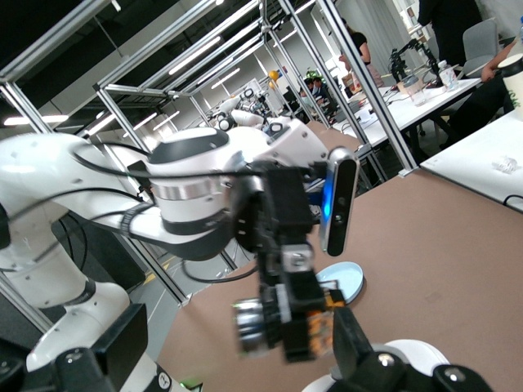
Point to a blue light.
328,202
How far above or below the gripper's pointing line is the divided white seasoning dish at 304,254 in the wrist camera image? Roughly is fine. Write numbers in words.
can't see any divided white seasoning dish
